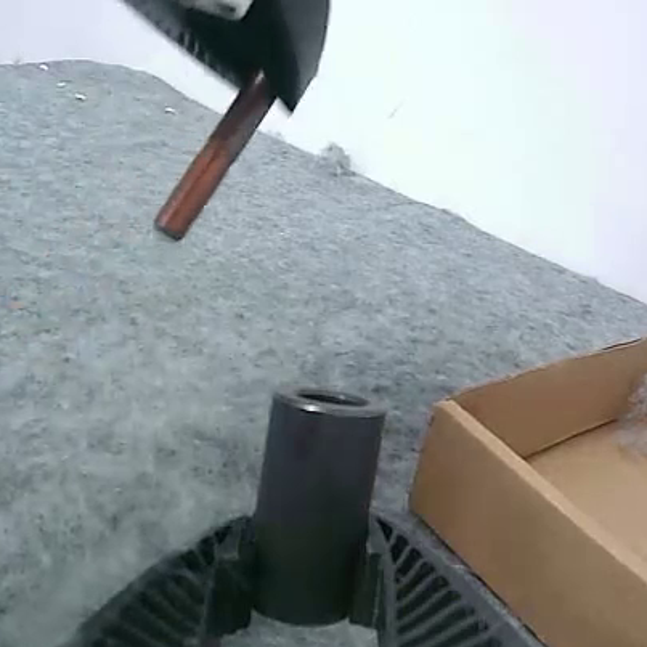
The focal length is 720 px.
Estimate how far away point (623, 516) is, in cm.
27.9
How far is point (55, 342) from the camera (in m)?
0.282
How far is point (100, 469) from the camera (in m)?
0.232
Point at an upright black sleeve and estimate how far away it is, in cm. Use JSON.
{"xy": [313, 500], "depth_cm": 11.9}
